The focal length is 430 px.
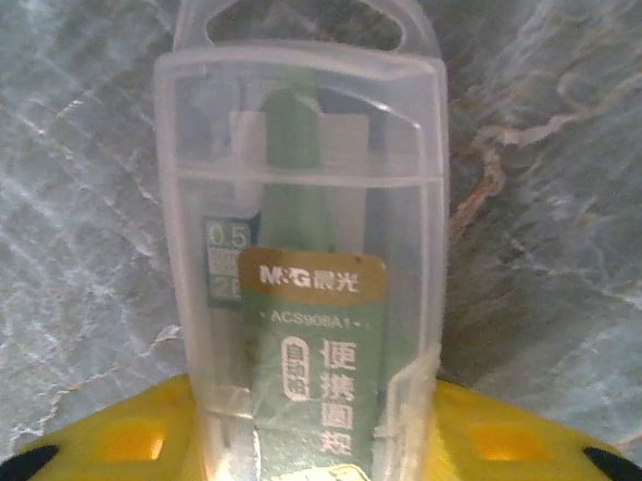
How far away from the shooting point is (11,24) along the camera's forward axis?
7.2cm

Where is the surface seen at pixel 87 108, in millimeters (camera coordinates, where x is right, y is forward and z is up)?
(-42, 76, 24)

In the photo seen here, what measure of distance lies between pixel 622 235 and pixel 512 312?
0.023 metres

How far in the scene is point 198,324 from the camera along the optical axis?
0.071 metres

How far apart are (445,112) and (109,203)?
0.214 ft

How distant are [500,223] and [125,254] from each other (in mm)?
74

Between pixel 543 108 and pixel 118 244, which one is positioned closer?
pixel 543 108

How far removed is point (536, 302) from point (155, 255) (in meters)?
0.075

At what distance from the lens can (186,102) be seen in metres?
0.063

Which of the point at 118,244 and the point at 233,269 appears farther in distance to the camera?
the point at 118,244

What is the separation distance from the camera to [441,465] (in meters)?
0.062

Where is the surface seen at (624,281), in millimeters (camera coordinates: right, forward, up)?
(53, 75, -7)

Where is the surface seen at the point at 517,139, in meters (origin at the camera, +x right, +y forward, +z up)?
(0.031, 0.068, 0.016)

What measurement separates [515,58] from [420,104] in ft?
0.054

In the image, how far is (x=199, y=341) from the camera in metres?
0.072

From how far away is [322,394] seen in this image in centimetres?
6.9

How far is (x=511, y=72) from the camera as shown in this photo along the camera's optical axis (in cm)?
6.4

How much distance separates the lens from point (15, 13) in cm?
7.1

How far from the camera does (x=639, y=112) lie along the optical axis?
6.4cm

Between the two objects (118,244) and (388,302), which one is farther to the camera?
(118,244)
